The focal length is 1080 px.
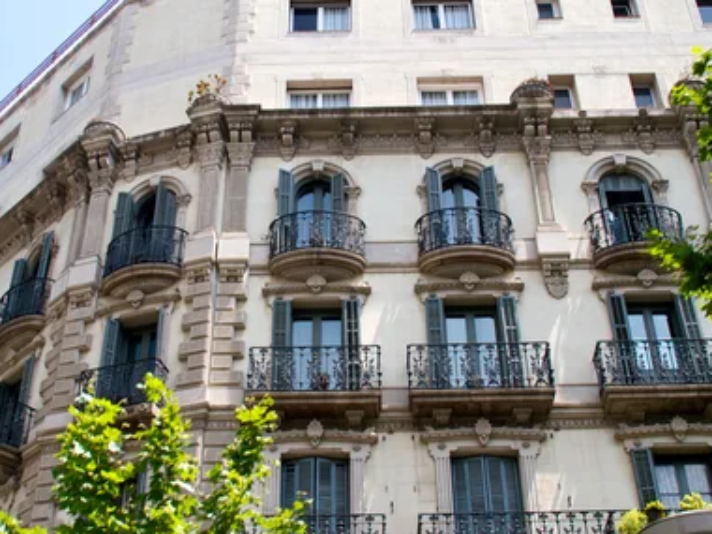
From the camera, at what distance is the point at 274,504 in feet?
58.3

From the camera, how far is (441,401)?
60.6ft

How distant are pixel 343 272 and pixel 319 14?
27.7 ft

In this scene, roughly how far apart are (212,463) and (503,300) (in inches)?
244

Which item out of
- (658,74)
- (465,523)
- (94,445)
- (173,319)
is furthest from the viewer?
(658,74)

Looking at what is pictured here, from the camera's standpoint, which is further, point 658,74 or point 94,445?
point 658,74

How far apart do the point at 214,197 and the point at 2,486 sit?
700 centimetres

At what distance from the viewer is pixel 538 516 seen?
1742 centimetres

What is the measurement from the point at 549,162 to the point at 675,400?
20.5 feet

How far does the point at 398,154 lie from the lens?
22.9 metres

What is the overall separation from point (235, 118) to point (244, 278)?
398cm

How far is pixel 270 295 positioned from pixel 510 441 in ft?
17.4

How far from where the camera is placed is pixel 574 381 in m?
19.4

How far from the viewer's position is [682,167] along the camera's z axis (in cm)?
2273

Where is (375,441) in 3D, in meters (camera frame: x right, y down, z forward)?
(0.33, 2.97, 18.46)

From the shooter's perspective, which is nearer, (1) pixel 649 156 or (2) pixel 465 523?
(2) pixel 465 523

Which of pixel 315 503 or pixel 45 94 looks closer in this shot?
pixel 315 503

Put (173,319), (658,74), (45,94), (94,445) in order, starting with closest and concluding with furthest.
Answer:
(94,445) → (173,319) → (658,74) → (45,94)

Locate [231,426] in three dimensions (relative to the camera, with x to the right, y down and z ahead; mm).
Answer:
(-2165, 2766, 18705)

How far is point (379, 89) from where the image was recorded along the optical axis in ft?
80.2

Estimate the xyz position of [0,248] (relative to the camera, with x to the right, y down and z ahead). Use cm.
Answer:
(-861, -45, 2588)

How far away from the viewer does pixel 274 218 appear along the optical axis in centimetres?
2187

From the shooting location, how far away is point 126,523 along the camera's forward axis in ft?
42.3
